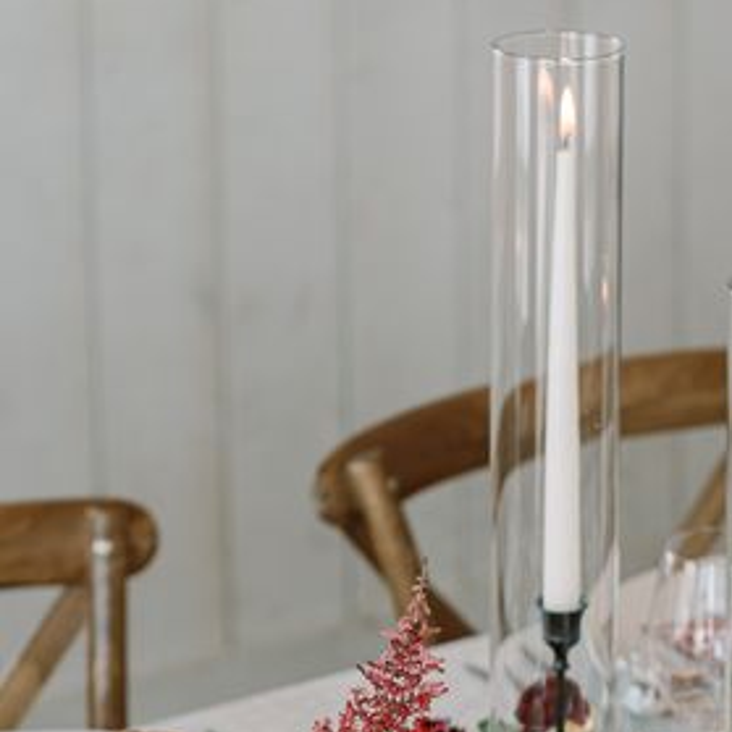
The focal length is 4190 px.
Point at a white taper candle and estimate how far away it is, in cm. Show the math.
Pixel: (565, 386)
Edge pixels: (560, 607), (565, 87)
Apparent span = √((565 - 560)² + (607 - 87)²) = 520 px
Physical span ≈ 28.6 cm
Depth = focal length · physical span / apparent span = 4190 · 28.6 / 520 = 230.4 cm
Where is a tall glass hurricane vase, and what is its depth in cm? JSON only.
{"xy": [554, 379], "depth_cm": 228.6}
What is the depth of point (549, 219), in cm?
228.5
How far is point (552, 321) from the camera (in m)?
2.294
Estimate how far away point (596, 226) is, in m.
2.290
